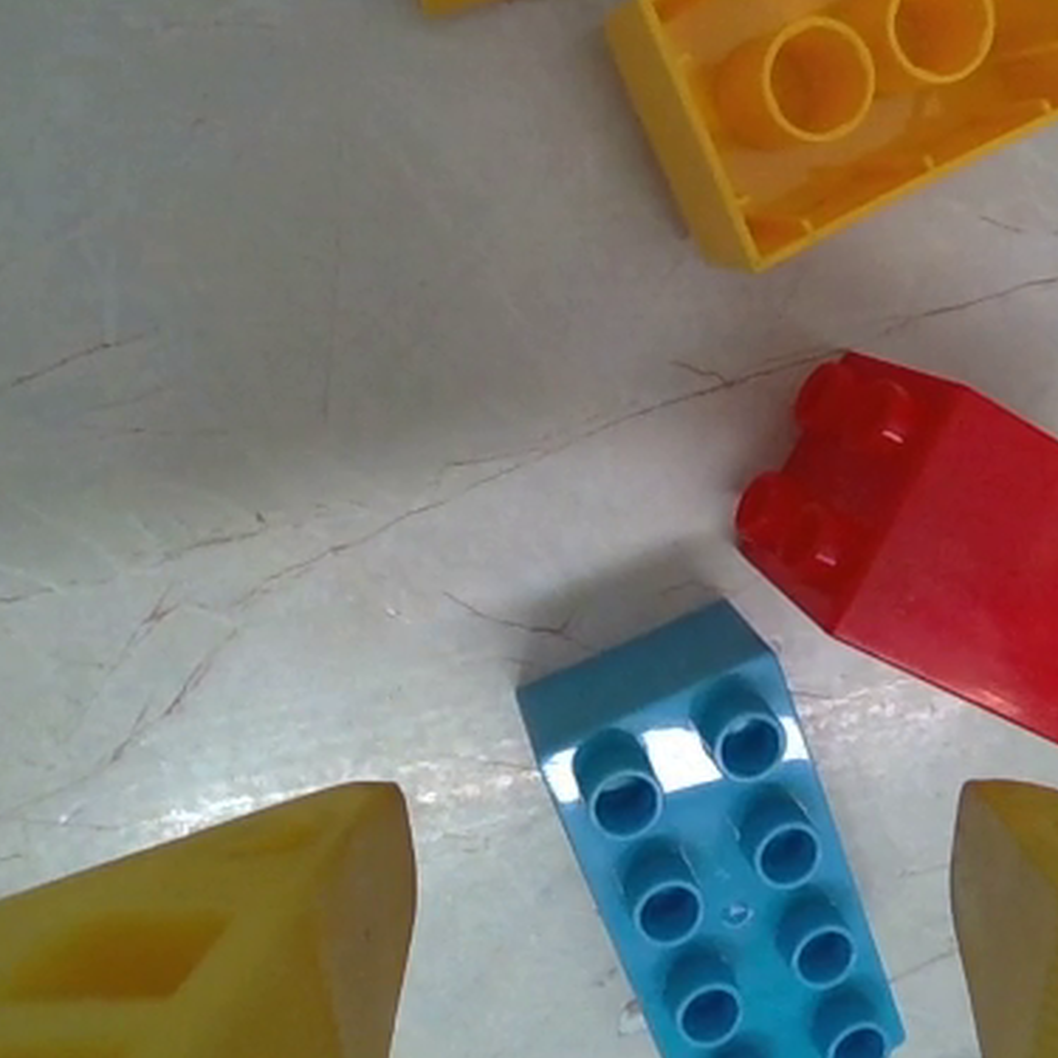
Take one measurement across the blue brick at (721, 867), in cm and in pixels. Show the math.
Real size ~ 3.1 cm
Opposite edges: (605, 917), (834, 821)
Apparent size = sqrt((834 - 605)**2 + (917 - 821)**2) = 248 px
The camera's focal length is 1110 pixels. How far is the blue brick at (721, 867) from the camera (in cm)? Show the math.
Distance = focal length * real size / apparent size = 1110 * 3.1 / 248 = 13.9 cm
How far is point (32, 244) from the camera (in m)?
0.123
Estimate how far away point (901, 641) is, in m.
0.125
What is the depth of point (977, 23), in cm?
12.4
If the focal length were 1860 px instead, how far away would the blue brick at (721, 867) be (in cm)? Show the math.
Distance = focal length * real size / apparent size = 1860 * 3.1 / 248 = 23.2 cm
